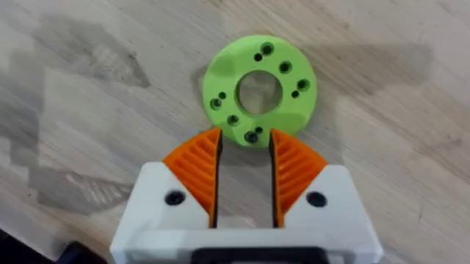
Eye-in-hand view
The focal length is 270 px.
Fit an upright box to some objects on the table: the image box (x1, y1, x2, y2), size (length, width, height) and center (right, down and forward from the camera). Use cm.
green plastic ring: [203, 35, 317, 147], [8.8, 8.4, 2.0], [1.9, -3.4, 22.1] cm

